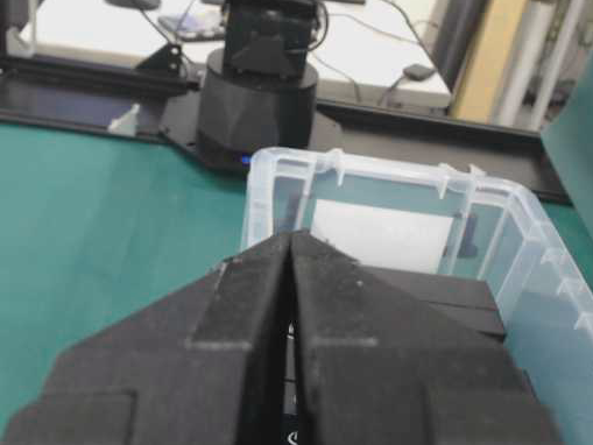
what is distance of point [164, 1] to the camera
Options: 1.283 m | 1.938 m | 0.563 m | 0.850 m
1.283 m

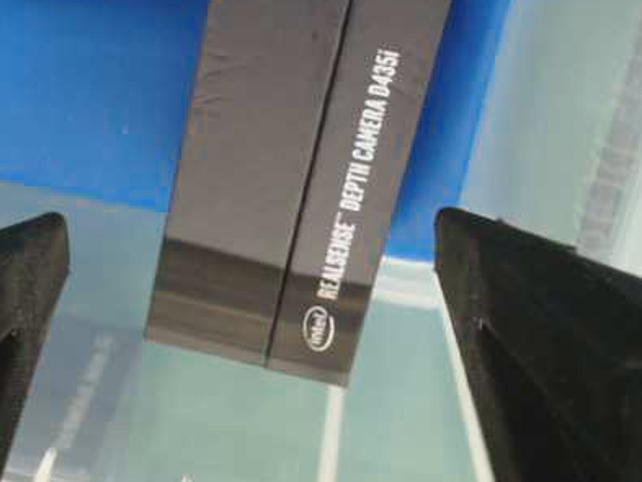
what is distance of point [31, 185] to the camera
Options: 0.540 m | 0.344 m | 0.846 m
0.344 m

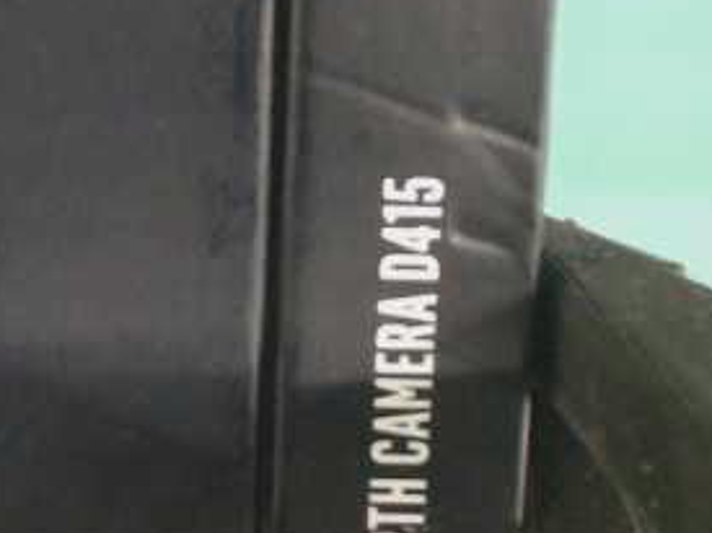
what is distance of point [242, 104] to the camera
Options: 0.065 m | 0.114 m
0.114 m

